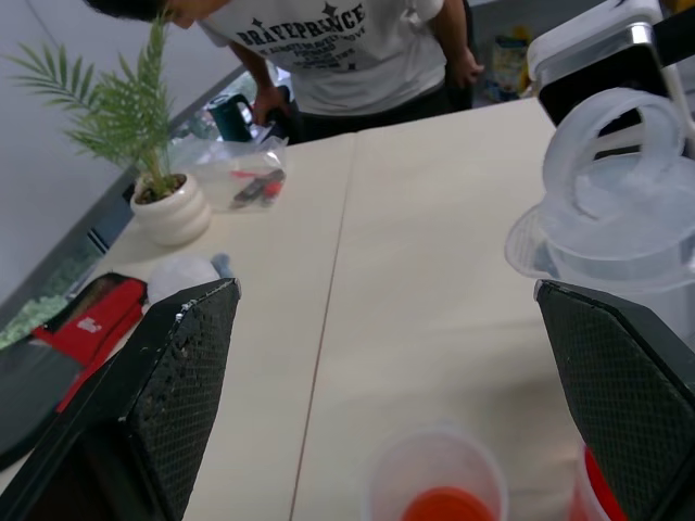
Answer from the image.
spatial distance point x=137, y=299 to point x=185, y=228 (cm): 12
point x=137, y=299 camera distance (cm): 51
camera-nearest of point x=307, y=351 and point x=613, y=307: point x=613, y=307
